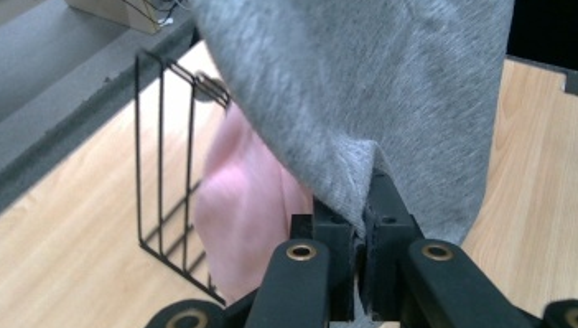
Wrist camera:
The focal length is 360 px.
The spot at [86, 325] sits 0.333 meters from the camera.
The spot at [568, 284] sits 0.310 meters from the camera.
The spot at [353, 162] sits 0.089 meters from the camera.
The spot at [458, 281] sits 0.060 meters from the camera.
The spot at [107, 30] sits 1.678 meters from the camera.
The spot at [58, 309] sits 0.345 meters from the camera.
